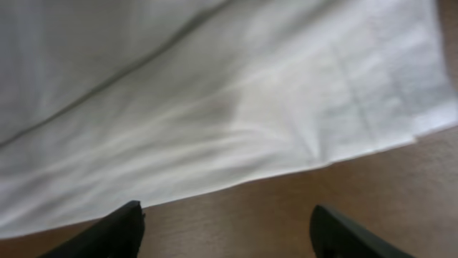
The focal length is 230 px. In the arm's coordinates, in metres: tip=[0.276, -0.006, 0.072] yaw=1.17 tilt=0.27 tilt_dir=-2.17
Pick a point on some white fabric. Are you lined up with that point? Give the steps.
White fabric: at (299, 85)
Where the gripper would land: (257, 136)
Gap right in the picture ~ 0.025 m
Gap up in the picture ~ 0.039 m
Picture right, in the arm's axes = (cos(yaw), sin(yaw)) = (cos(1.17), sin(1.17)) = (0.390, 0.921)
Picture up, in the arm's axes = (-sin(yaw), cos(yaw)) = (-0.921, 0.390)
Move = gap right * picture right + gap up * picture up = 0.025 * (0.390, 0.921) + 0.039 * (-0.921, 0.390) = (-0.026, 0.038) m
Goal = tip + move = (0.276, -0.006) + (-0.026, 0.038) = (0.250, 0.032) m
Length of the move = sqrt((-0.026)**2 + 0.038**2) = 0.046 m
Lined up (within 0.02 m)? 0.046 >= 0.02, so no
